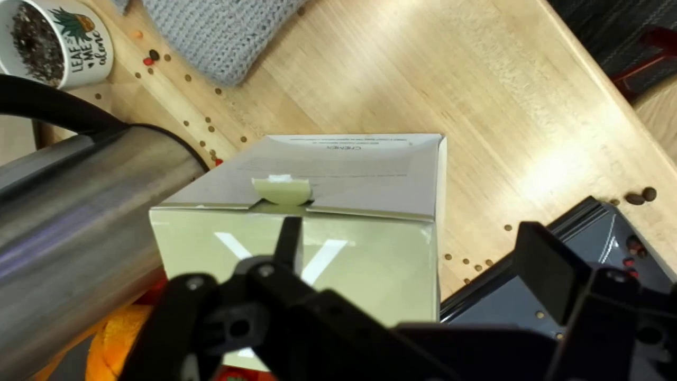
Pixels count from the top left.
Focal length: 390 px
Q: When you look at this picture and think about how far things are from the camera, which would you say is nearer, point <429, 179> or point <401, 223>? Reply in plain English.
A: Pretty sure it's point <401, 223>.
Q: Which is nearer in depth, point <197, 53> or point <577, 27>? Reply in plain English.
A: Looks like point <197, 53>.
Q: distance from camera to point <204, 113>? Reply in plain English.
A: 367 millimetres or so.
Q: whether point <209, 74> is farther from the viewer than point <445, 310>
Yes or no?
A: No
